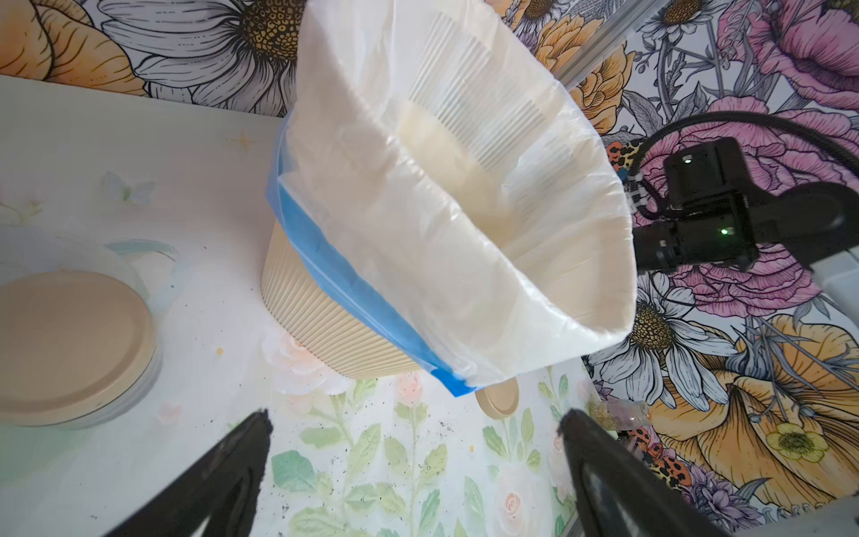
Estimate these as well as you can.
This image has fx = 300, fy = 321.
> What is the distance that the fingertips are from the tan disc lid seen at (76, 321) in millimetres?
approximately 226 millimetres
